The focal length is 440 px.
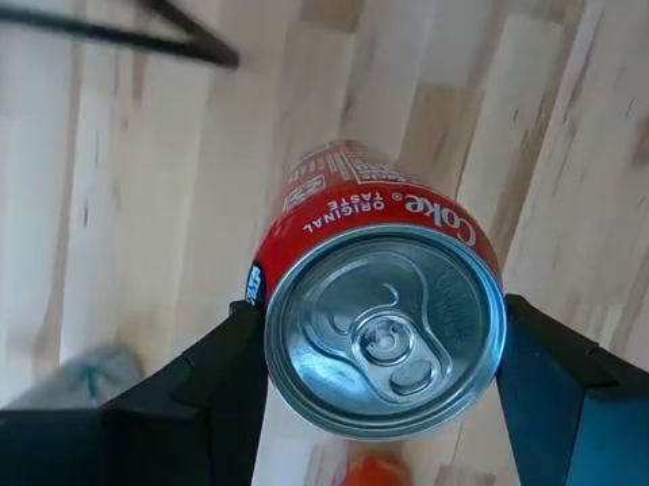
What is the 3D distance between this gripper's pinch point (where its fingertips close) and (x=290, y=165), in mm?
204

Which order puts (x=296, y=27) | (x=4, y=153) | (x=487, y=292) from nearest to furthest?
(x=487, y=292), (x=296, y=27), (x=4, y=153)

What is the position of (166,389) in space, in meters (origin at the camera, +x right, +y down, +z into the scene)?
(-0.023, 0.022, 0.064)

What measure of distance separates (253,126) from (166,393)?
253 millimetres

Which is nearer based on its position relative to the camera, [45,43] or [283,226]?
[283,226]

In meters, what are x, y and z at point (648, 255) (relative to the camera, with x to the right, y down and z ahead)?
(0.217, 0.009, 0.290)

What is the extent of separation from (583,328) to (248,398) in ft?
0.982

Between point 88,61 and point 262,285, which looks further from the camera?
point 88,61

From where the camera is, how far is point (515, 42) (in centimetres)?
27.0

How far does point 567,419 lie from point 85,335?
0.355 m

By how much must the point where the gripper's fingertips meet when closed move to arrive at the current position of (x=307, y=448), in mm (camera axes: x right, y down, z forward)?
(-24, 142, 232)

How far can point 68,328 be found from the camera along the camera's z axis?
1.107 ft

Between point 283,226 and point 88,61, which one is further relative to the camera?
point 88,61

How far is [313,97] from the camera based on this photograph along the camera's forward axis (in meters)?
0.287

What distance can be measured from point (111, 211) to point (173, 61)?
0.114 m

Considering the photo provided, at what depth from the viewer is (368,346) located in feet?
0.312

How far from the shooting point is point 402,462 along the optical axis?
1.105 ft

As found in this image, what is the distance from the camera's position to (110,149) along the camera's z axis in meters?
0.306

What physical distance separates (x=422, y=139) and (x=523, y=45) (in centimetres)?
8.3

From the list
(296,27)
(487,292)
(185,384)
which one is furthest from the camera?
(296,27)

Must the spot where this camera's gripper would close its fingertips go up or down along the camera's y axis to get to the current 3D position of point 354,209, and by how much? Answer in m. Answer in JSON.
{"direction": "up", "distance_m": 0.027}

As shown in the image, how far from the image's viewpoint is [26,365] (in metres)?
0.347

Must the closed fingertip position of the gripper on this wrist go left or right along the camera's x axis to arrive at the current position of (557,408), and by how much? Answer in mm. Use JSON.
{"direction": "right", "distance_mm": 23}

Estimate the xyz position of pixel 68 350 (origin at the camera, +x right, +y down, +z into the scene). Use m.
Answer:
(-0.201, 0.084, 0.341)

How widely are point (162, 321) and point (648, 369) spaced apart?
1.162 ft

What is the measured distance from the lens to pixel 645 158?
0.277 m

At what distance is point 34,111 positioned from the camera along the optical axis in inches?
11.98
